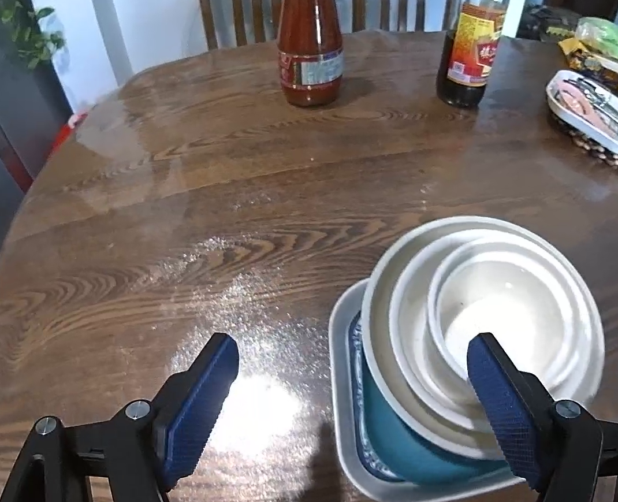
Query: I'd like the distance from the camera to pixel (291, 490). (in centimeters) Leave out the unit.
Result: 18.1
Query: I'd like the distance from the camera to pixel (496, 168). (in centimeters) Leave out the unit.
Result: 32.2
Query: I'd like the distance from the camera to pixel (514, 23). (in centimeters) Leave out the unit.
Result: 121.0
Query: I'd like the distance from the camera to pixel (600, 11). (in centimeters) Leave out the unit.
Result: 172.7
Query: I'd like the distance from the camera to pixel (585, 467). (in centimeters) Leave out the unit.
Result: 4.6
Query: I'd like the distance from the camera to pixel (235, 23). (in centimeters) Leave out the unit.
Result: 99.0
